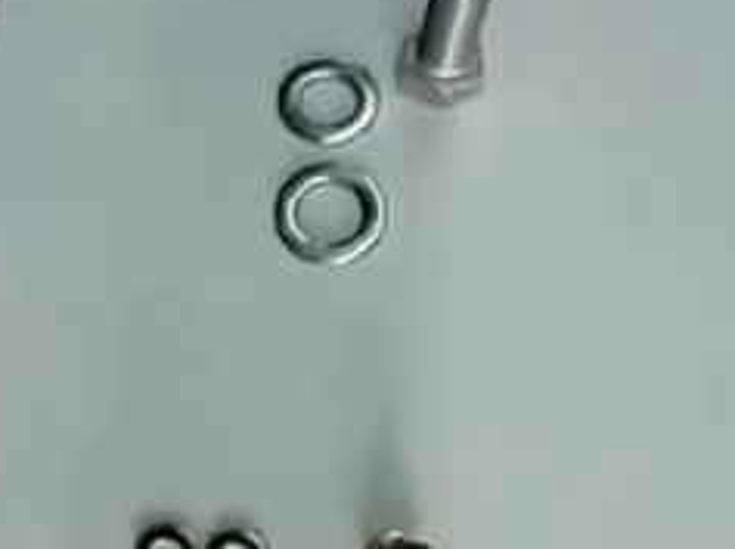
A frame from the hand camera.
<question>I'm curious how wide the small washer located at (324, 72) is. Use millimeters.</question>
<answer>~35 mm</answer>
